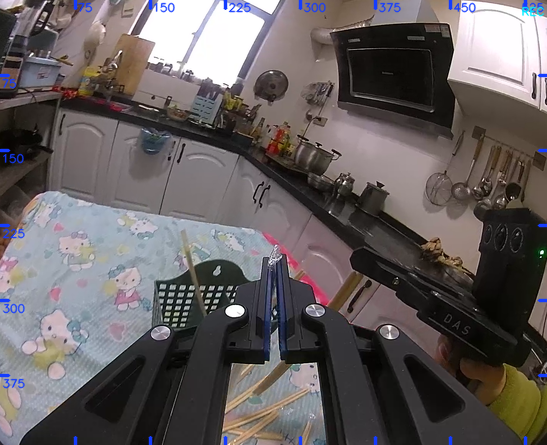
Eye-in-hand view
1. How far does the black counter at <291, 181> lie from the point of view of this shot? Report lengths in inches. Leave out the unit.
41.2
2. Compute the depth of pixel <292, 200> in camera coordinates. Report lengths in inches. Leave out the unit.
39.4
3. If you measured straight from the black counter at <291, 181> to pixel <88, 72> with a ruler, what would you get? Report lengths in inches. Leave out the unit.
65.4
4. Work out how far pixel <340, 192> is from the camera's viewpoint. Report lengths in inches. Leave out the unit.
46.8
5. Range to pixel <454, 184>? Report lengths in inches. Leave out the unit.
34.1
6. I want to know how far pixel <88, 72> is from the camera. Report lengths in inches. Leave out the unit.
40.8
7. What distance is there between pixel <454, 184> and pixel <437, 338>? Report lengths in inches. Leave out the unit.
30.2
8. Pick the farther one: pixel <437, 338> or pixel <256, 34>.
pixel <256, 34>
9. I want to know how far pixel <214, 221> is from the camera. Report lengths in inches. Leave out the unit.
65.4
